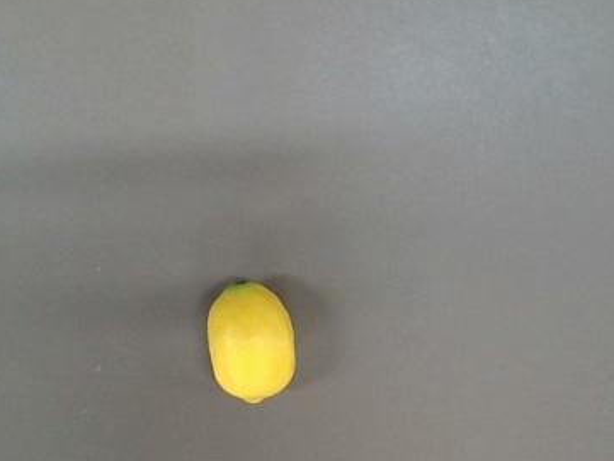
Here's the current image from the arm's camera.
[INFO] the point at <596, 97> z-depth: 18.3 in
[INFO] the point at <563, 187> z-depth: 18.8 in
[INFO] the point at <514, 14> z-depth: 18.0 in
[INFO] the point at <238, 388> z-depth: 18.4 in
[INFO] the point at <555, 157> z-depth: 18.6 in
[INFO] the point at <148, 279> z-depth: 20.1 in
